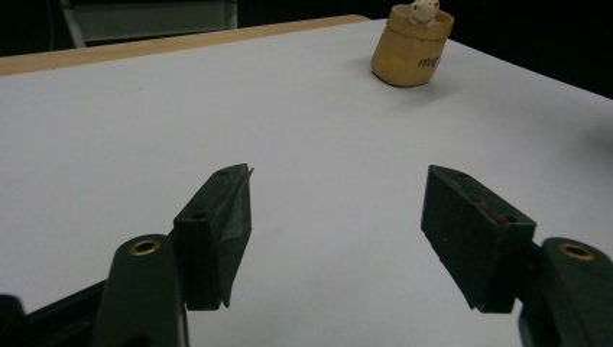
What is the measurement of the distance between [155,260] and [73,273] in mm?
143

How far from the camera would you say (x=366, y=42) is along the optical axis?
0.509 metres

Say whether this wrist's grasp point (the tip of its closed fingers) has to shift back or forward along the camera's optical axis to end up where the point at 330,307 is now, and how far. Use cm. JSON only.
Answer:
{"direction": "forward", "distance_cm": 5.8}

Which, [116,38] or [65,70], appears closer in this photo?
[65,70]

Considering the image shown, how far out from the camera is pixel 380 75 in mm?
393

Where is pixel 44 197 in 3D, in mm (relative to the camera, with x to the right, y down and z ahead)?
(-169, 15, 200)

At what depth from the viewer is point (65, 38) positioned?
4.640 feet

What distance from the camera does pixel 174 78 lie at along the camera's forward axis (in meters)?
0.339

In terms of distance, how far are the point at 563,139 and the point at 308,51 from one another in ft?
1.090

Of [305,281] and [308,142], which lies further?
[308,142]

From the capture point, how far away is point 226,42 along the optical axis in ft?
1.576

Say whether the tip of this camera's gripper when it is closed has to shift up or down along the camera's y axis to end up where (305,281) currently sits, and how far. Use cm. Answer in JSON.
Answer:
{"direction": "down", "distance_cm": 5.5}

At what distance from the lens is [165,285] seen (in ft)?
0.186

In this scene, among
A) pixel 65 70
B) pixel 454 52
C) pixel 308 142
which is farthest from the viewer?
pixel 454 52

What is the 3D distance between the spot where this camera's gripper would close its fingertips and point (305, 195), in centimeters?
12.0

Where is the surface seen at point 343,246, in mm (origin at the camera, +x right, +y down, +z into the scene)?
(24, 47, 203)

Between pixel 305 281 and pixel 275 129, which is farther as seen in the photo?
pixel 275 129

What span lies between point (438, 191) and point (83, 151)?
25.4 cm

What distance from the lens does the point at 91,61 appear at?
0.382m

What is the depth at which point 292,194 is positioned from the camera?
0.232m

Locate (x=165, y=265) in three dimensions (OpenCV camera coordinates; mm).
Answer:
(-28, 18, 62)

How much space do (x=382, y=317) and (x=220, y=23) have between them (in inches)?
71.15

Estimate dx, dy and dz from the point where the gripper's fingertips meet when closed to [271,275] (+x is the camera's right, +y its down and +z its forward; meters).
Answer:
(-0.030, 0.051, 0.067)

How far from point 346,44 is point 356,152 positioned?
282mm

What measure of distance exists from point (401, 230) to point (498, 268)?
0.153 m

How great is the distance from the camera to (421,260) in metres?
0.203

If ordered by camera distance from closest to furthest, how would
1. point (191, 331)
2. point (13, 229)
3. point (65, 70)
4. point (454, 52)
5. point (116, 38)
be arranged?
point (191, 331), point (13, 229), point (65, 70), point (454, 52), point (116, 38)
